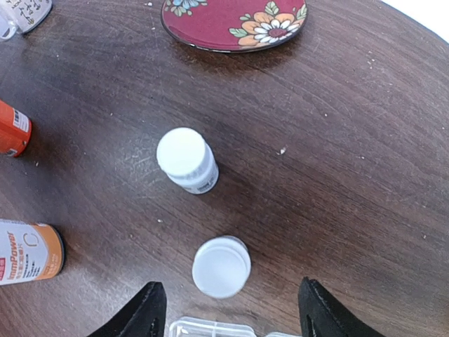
### Would the white bottle seen at [184, 154] have to move leftward in the image to sit directly above or below the white-and-orange labelled bottle seen at [31, 247]?
yes

### Is the pixel column number of the white-and-orange labelled bottle seen at [31, 247] higher than that of the image's centre column?
no

